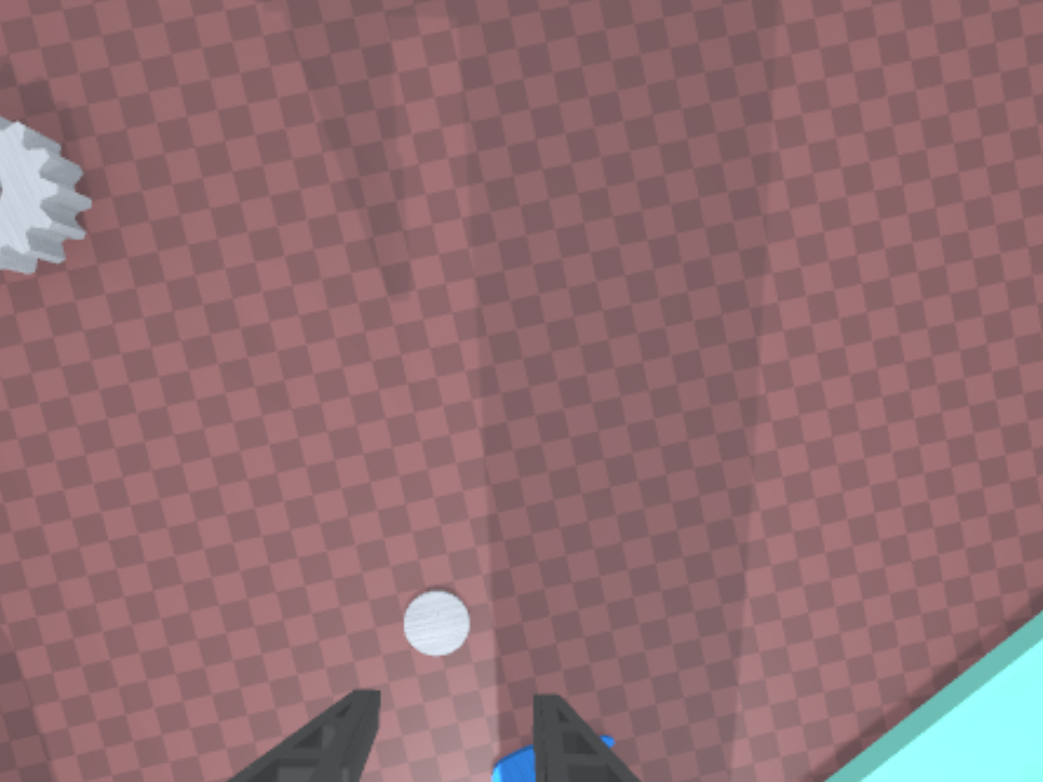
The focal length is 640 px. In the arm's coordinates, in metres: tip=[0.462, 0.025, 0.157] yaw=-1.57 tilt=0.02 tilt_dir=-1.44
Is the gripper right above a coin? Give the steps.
Coin: pixel (435, 623)
Spot straight below the gripper: (472, 582)
Offset right in the picture ≈ -0.014 m
Offset up in the picture ≈ -0.016 m
Picture right, in the arm's axes = (cos(yaw), sin(yaw)) = (cos(-1.57), sin(-1.57)) = (0.001, -1.000)
Picture up, in the arm's axes = (-sin(yaw), cos(yaw)) = (1.000, 0.001)
Move = offset right * picture right + offset up * picture up = -0.014 * (0.001, -1.000) + (-0.016) * (1.000, 0.001) = (-0.016, 0.014) m
Target = tip + move = (0.462, 0.025) + (-0.016, 0.014) = (0.446, 0.039) m
Length of the move = sqrt((-0.016)^2 + 0.014^2) = 0.021 m
Lined up (within 0.02 m)? 0.021 >= 0.02, so no
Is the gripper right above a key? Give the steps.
Key: pixel (522, 780)
Spot straight below the gripper: (472, 582)
Offset right in the picture ≈ 0.022 m
Offset up in the picture ≈ -0.077 m
Picture right, in the arm's axes = (cos(yaw), sin(yaw)) = (cos(-1.57), sin(-1.57)) = (0.001, -1.000)
Picture up, in the arm's axes = (-sin(yaw), cos(yaw)) = (1.000, 0.001)
Move = offset right * picture right + offset up * picture up = 0.022 * (0.001, -1.000) + (-0.077) * (1.000, 0.001) = (-0.077, -0.022) m
Target = tip + move = (0.462, 0.025) + (-0.077, -0.022) = (0.385, 0.003) m
Length of the move = sqrt((-0.077)^2 + (-0.022)^2) = 0.080 m
Lined up (within 0.02 m)? 0.080 >= 0.02, so no
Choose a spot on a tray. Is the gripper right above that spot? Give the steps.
Tray: pixel (1037, 752)
Spot straight below the gripper: (472, 582)
Offset right in the picture ≈ 0.228 m
Offset up in the picture ≈ -0.063 m
Picture right, in the arm's axes = (cos(yaw), sin(yaw)) = (cos(-1.57), sin(-1.57)) = (0.001, -1.000)
Picture up, in the arm's axes = (-sin(yaw), cos(yaw)) = (1.000, 0.001)
Move = offset right * picture right + offset up * picture up = 0.228 * (0.001, -1.000) + (-0.063) * (1.000, 0.001) = (-0.063, -0.228) m
Target = tip + move = (0.462, 0.025) + (-0.063, -0.228) = (0.399, -0.203) m
Length of the move = sqrt((-0.063)^2 + (-0.228)^2) = 0.237 m
Lined up (within 0.02 m)? 0.237 >= 0.02, so no
